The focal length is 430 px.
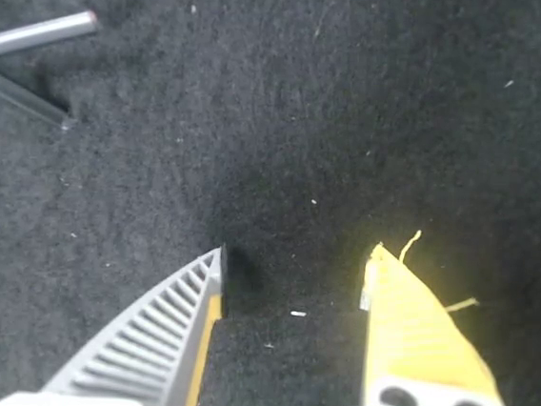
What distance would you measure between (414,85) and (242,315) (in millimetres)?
81

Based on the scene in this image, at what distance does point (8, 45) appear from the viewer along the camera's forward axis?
0.327 feet

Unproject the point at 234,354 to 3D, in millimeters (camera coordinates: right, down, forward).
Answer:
(-11, 45, 129)

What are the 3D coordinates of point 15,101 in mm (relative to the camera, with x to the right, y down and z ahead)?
(-64, -26, 110)

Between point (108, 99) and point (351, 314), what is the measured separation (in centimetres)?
9.1

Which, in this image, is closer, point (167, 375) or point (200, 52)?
point (167, 375)

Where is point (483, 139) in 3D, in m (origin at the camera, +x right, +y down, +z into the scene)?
(0.059, -0.018, 0.122)

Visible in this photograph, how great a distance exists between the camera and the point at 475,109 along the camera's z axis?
12.0 centimetres

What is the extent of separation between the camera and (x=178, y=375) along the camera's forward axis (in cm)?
8.1

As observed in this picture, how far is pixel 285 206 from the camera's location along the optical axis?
0.122 metres

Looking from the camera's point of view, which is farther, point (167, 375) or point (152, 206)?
point (152, 206)

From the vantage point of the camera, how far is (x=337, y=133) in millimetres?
119

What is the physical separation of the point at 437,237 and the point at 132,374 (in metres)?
0.089

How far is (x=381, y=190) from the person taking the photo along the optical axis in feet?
0.402

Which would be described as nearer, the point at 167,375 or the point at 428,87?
the point at 167,375

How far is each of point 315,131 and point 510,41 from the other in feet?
0.191

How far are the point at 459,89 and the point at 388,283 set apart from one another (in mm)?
58

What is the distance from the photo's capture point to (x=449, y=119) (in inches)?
4.74

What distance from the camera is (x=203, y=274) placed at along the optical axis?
0.361 ft

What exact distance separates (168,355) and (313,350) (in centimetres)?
5.8

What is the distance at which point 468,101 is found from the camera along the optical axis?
120 mm
